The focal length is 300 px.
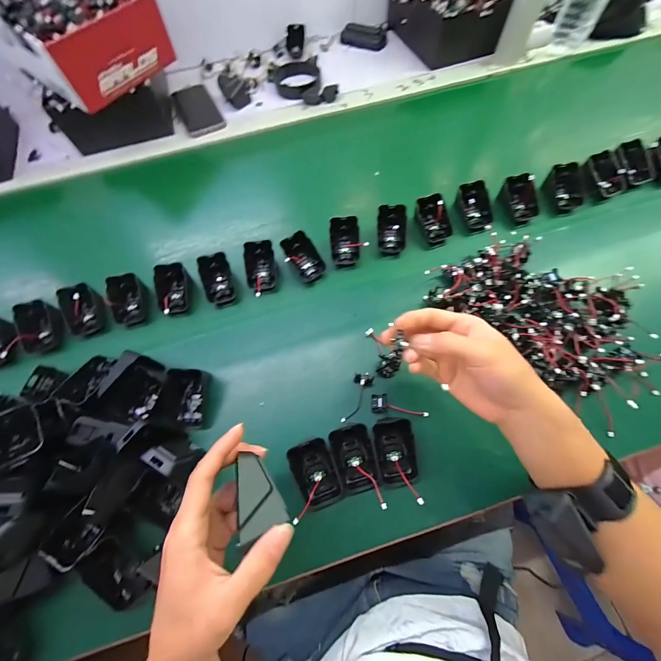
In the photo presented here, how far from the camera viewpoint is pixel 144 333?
0.420 meters

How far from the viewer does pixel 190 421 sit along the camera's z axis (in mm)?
365

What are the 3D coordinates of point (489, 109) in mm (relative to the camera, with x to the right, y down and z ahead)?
(385, -535, 722)

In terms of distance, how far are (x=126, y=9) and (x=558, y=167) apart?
687 mm

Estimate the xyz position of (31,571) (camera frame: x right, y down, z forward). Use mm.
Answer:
(-289, 233, 288)

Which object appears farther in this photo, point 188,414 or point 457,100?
point 457,100

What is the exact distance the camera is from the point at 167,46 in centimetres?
50.0

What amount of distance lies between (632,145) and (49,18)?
88.4 centimetres

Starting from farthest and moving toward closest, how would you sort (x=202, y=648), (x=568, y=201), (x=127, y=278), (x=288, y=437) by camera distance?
(x=568, y=201)
(x=127, y=278)
(x=288, y=437)
(x=202, y=648)

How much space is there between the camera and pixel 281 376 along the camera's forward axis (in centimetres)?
38.2

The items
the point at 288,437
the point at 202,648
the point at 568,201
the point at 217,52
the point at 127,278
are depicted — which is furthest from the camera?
the point at 217,52

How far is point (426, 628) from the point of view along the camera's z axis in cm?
34.2

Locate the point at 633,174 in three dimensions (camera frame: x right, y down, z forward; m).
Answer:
(0.494, -0.254, 0.487)

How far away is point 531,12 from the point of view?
1.874 ft

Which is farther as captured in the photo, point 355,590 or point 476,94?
point 476,94

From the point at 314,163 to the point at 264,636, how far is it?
101.1 centimetres

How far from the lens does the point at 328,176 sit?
2.952ft

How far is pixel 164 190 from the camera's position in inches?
27.59

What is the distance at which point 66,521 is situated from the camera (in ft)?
1.028

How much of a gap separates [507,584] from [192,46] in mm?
1171

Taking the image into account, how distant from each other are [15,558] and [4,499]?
0.227 feet

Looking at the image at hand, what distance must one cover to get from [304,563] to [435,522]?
5.86 inches

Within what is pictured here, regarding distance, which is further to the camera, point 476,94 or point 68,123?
point 476,94
